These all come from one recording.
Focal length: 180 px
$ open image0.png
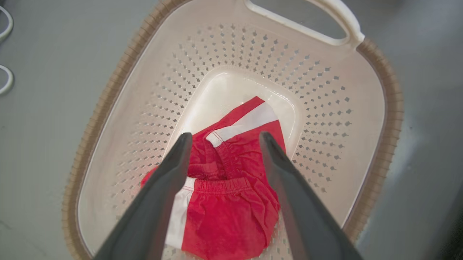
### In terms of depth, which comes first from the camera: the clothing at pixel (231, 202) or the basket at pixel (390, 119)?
the basket

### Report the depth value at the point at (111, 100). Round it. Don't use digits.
seventeen centimetres

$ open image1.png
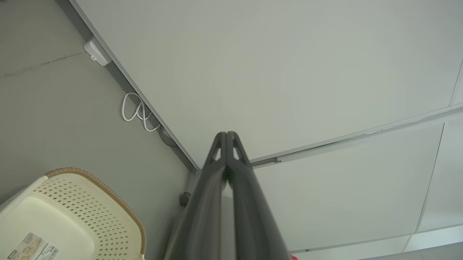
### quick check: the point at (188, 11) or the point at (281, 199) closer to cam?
the point at (188, 11)

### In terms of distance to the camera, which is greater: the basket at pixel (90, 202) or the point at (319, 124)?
the point at (319, 124)

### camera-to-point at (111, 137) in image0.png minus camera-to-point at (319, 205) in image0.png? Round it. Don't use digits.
thirteen centimetres

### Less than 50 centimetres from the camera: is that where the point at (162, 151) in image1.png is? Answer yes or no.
no

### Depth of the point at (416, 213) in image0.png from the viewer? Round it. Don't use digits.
twenty-seven centimetres

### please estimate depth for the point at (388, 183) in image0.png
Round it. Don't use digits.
twenty-seven centimetres

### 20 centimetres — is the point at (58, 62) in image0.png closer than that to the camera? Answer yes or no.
no

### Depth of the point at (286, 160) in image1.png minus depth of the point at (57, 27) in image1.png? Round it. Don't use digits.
thirty-seven centimetres

